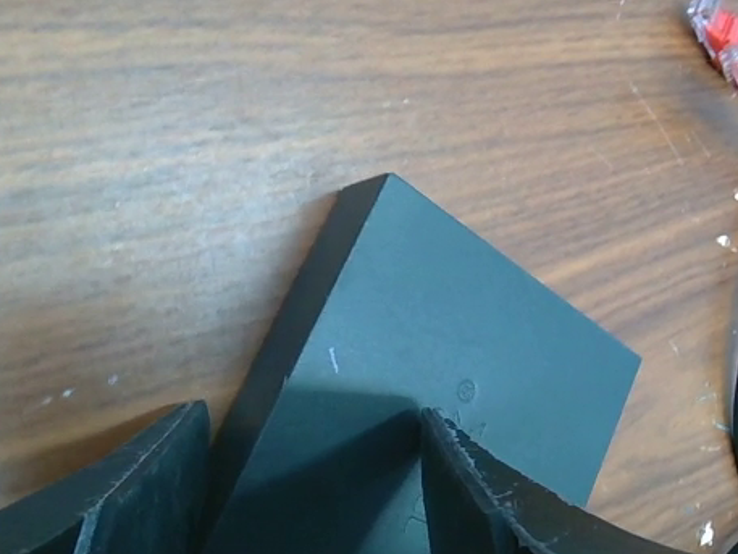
Query: The spot at pixel (362, 28) is how far from the camera?
[A] 71.9 cm
[B] 35.3 cm
[C] 17.3 cm
Result: C
Query: Which is nearer to us in this shot, the spot at pixel (494, 238) or the spot at pixel (480, 435)?
[A] the spot at pixel (494, 238)
[B] the spot at pixel (480, 435)
Result: B
Query: Give the depth of the spot at pixel (314, 511) relative to the camera.
[A] 7.1 cm
[B] 13.4 cm
[C] 2.0 cm
[D] 3.7 cm
Result: B
Query: Is the spot at pixel (189, 485) more distant from the camera than 8 cm?
[A] Yes
[B] No
Result: A
Query: Depth reading at the spot at pixel (672, 470)?
[A] 6.2 cm
[B] 23.1 cm
[C] 3.2 cm
[D] 11.9 cm
Result: B
Query: how far away is the spot at pixel (494, 238) from the spot at pixel (672, 470)
[A] 20.3 cm
[B] 11.8 cm
[C] 6.8 cm
Result: B
Query: Please compute the straight-line distance between the spot at pixel (480, 435) and the spot at pixel (362, 28).
[A] 11.2 cm
[B] 19.2 cm
Result: A
Query: Does the spot at pixel (60, 120) fall at a range of less than 10 cm from the camera?
[A] No
[B] Yes
Result: A
